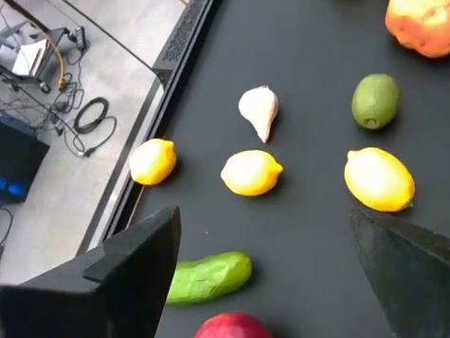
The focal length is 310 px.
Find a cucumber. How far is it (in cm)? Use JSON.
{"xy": [208, 277], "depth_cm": 31.2}
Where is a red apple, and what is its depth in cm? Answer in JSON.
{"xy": [229, 325], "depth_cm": 25.6}
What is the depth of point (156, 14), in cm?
231.3
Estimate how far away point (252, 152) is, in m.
0.351
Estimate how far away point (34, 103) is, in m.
2.606
